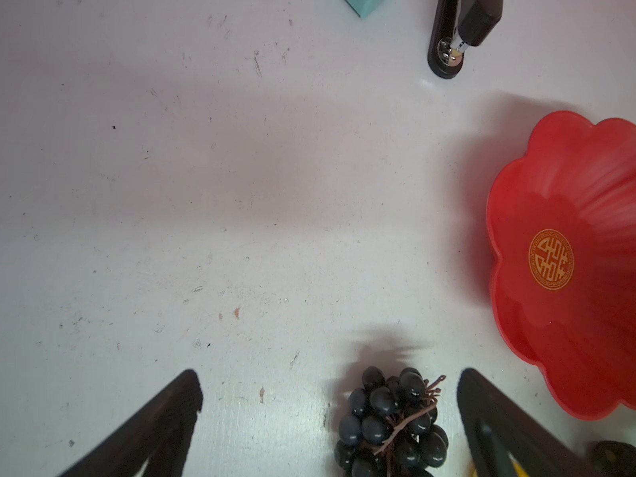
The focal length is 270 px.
please estimate depth for pixel (x=552, y=202)
In cm, please. Digits only.
27.9
Find the depth of pixel (x=103, y=105). In cm, please. Digits only.
21.1
What is the direct line distance between pixel (x=306, y=299) and pixel (x=111, y=112) (cm)? Digits only.
20.6
